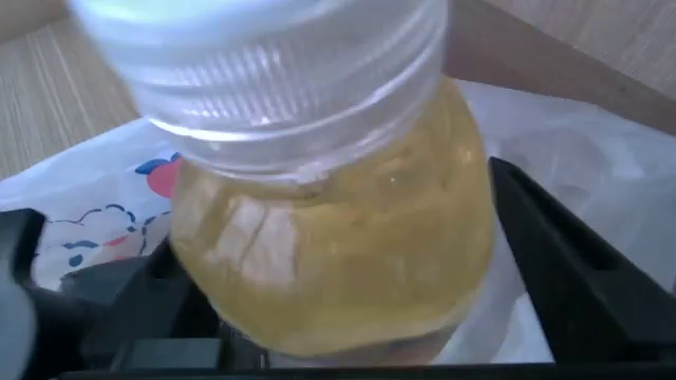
### What's the camera depth reading for the spot at (603, 43) in m?
0.250

### What's the 3D distance the spot at (641, 251) to the spot at (29, 21) in m?
0.529

### How far is the spot at (99, 217) located from the spot at (86, 208) in m?
0.007

### Please tell me the depth of the spot at (99, 217) as seen from the camera. Measure in m.
0.161

### What depth does the camera see the spot at (589, 38) at in m?
0.256

### Please compare the spot at (29, 21) and the spot at (641, 251) and say which is nearer to the camera.
spot at (641, 251)

### distance from camera to the spot at (526, 160) in m?
0.165

